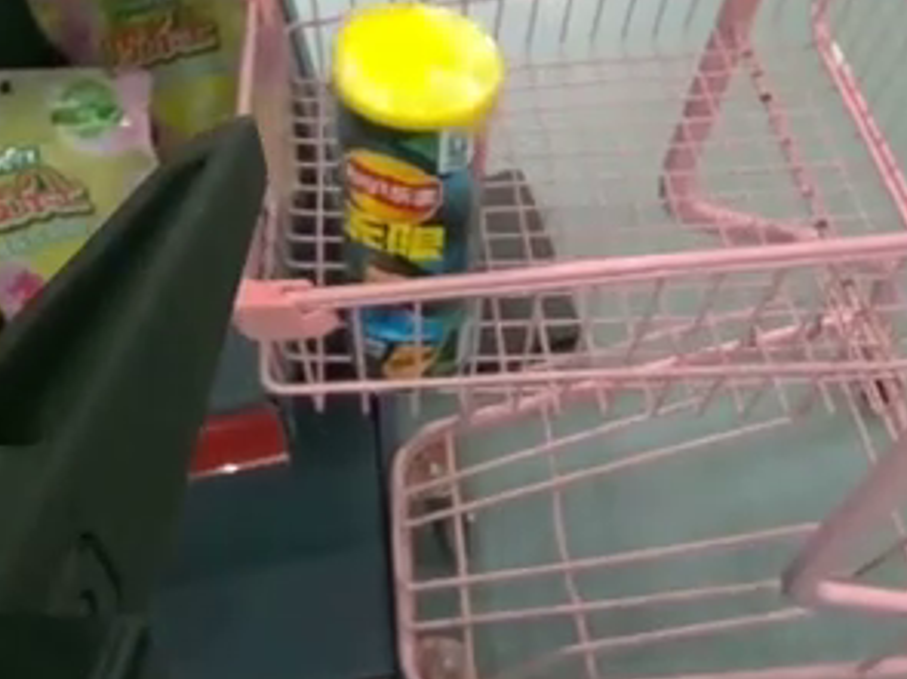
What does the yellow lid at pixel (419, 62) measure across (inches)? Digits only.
2.6
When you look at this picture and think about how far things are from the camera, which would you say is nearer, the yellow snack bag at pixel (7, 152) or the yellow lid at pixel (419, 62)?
yellow lid
